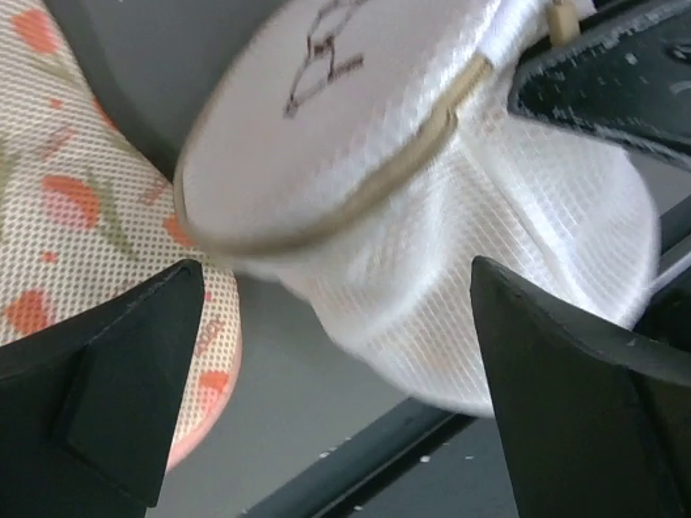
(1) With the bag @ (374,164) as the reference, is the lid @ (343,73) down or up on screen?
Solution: up
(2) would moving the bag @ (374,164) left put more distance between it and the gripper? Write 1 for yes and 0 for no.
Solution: 0
